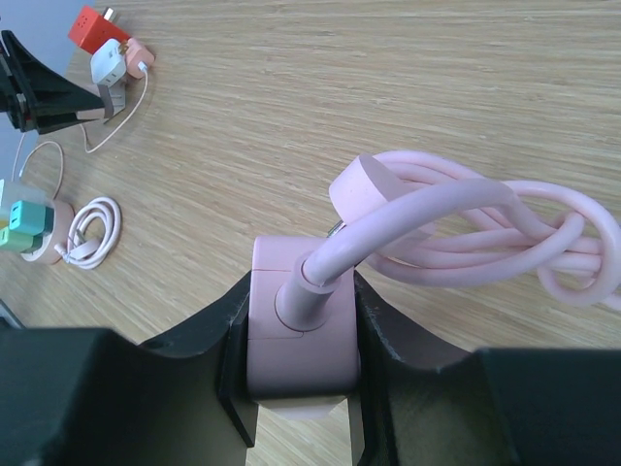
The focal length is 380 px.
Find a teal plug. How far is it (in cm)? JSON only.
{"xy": [31, 218], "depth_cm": 52.3}
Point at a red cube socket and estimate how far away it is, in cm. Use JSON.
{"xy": [91, 29], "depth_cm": 56.7}
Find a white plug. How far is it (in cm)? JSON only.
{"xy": [109, 67], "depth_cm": 54.0}
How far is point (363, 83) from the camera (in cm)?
36.7
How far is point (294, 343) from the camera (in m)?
0.097
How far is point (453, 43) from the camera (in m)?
0.329
